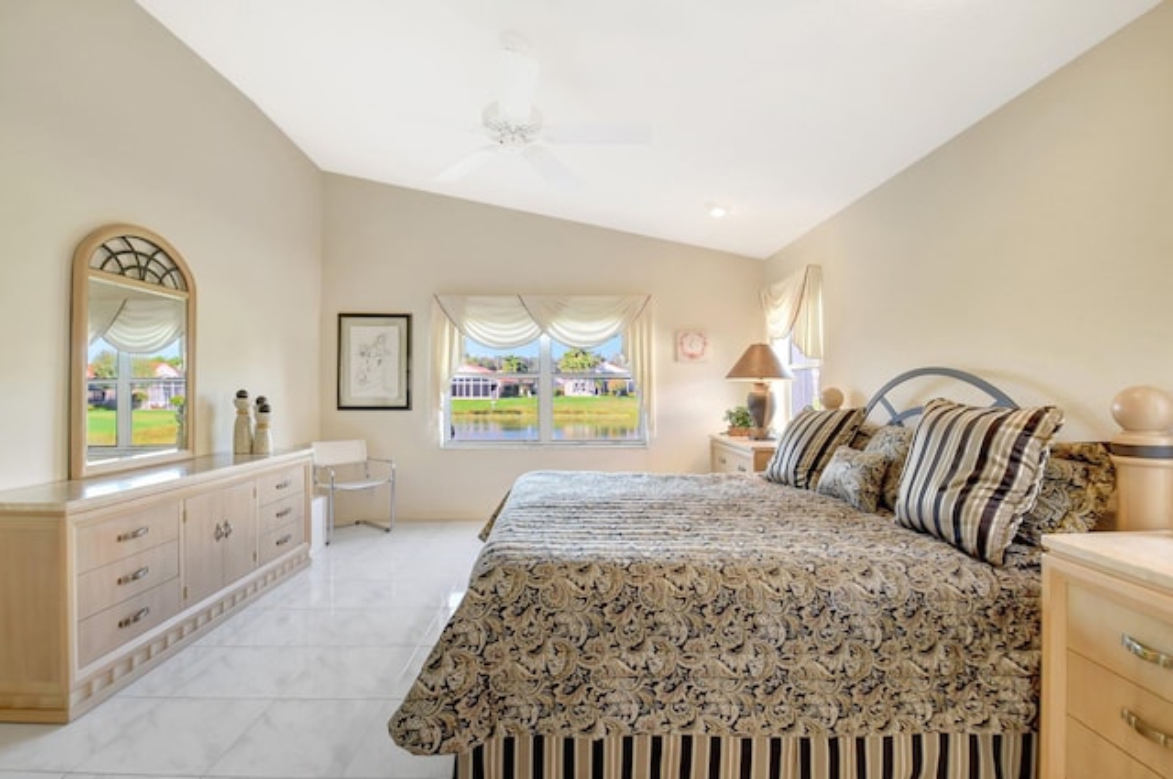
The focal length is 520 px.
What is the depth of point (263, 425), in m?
3.377
